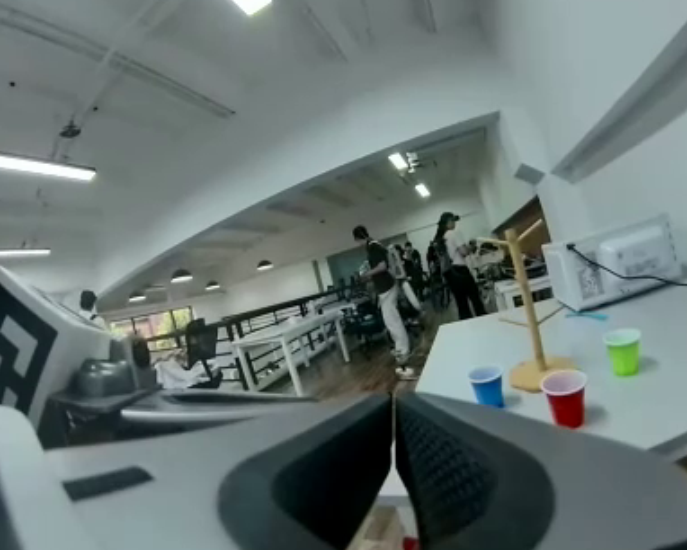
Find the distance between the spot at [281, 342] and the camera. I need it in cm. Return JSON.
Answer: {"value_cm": 277}
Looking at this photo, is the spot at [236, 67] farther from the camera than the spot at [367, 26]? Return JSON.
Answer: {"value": true}
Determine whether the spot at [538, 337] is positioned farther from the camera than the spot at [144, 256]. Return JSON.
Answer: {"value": false}
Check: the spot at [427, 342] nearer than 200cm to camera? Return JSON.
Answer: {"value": false}
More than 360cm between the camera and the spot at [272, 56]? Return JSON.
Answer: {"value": false}
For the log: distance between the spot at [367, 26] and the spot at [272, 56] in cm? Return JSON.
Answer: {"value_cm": 100}
